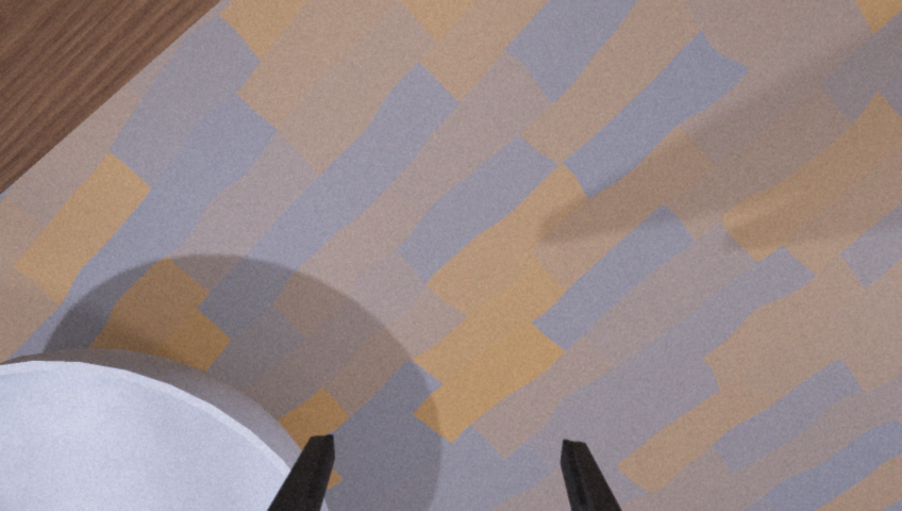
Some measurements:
How far must you still advance to be level with the bowl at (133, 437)?
68 millimeters.
How far must you still advance to be level with the point at (269, 253)?
75 millimeters.
How far must you still advance to be level with the point at (822, 446)?
68 millimeters.
How far must you still advance to be level with the point at (837, 344)?
70 millimeters.
Horizontal and vertical move so the jaws point at the point at (269, 253)?
62 millimeters left, 15 millimeters up.
The bowl, relative to the gripper: left side or right side?
Left.
By how much, and which way, is the point at (837, 344) off to the side of the gripper?
135 millimeters right.
hmm, the point at (822, 446)... left of my hand or right?
Right.
